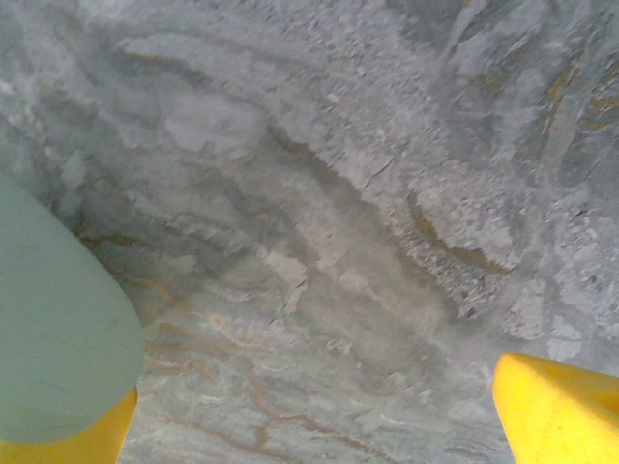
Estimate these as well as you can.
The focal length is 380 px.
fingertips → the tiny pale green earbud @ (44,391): 5.6 centimetres
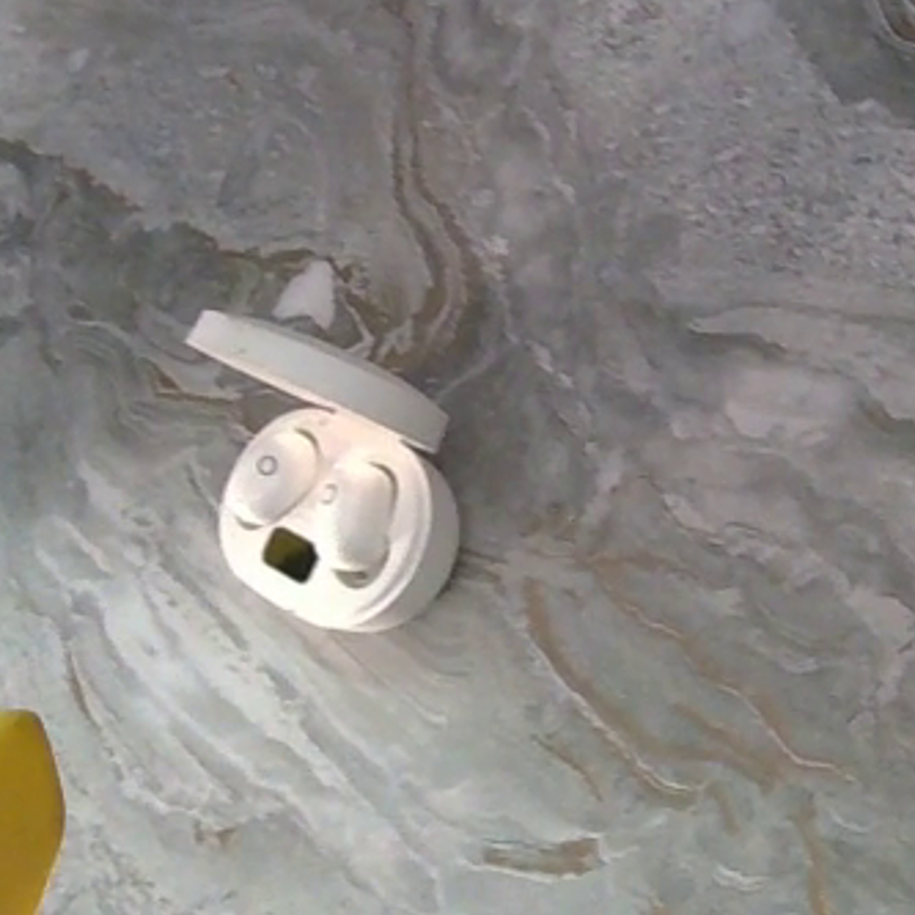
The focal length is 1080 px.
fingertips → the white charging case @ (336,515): 12.6 centimetres
